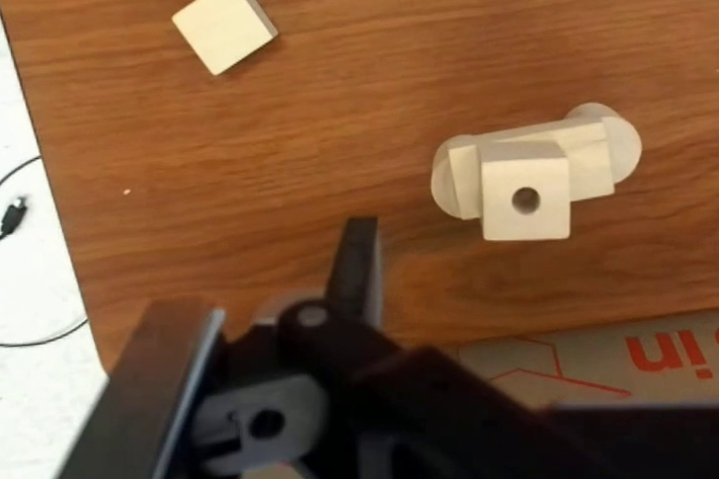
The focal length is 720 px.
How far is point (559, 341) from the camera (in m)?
0.34
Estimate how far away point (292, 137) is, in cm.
32.0
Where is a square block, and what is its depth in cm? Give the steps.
Position in the image: (222, 22)
Endpoints: (192, 48), (257, 3)
Size in the image = √((257 − 192)² + (48 − 3)²) = 79 px
True size ≈ 3.3 cm
Depth = focal length × true size / size in the image = 720 × 3.3 / 79 = 30.1 cm
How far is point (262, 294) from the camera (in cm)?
34.0
